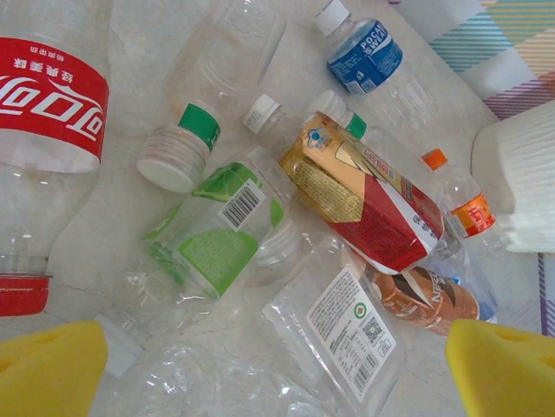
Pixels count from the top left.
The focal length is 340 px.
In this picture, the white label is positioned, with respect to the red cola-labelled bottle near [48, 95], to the right.
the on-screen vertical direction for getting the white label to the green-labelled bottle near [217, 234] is up
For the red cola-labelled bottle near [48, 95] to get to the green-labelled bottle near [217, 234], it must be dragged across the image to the right.
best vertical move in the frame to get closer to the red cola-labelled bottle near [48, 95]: up
